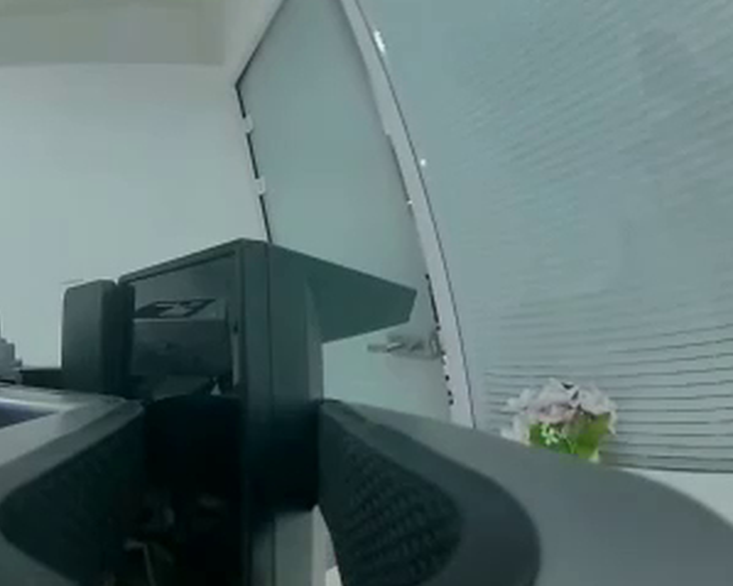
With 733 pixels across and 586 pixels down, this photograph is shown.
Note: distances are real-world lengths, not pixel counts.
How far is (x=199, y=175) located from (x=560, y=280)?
1488 millimetres

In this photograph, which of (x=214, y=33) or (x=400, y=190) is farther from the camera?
(x=214, y=33)

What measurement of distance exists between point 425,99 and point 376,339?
2.355ft

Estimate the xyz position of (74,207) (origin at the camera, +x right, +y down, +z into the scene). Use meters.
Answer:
(-1.225, -0.333, 1.215)

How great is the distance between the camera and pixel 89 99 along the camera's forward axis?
1.255m

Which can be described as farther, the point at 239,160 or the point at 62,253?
the point at 239,160

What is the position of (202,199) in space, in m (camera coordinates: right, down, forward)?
(-0.743, -0.422, 1.552)

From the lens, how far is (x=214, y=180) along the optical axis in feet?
5.218

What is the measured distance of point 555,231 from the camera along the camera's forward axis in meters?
0.760

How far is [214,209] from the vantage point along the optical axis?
5.199 ft

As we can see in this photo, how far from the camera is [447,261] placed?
970 millimetres

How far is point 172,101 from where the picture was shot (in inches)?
58.76

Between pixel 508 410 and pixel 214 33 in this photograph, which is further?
pixel 214 33

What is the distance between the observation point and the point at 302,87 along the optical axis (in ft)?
4.056

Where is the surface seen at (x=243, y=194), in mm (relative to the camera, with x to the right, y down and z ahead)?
(-572, -466, 1668)

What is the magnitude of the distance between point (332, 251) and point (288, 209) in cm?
34.0

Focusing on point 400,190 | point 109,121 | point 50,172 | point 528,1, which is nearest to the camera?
point 528,1

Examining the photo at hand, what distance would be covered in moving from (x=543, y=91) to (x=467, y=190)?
0.896ft

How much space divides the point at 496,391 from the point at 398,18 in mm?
970

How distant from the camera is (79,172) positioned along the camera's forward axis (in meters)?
1.226

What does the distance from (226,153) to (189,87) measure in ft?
1.419

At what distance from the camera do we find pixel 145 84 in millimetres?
1419

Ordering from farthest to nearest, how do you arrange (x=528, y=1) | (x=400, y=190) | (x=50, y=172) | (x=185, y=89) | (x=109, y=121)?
1. (x=185, y=89)
2. (x=109, y=121)
3. (x=50, y=172)
4. (x=400, y=190)
5. (x=528, y=1)
